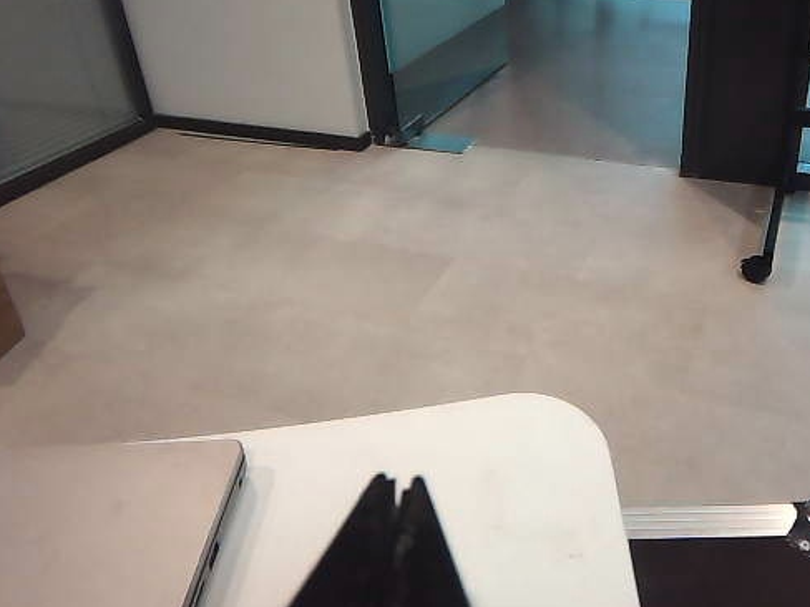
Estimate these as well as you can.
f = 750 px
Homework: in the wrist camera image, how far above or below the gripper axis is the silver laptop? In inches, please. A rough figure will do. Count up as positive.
-9
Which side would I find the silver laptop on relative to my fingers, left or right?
left
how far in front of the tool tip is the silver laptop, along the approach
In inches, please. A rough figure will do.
7
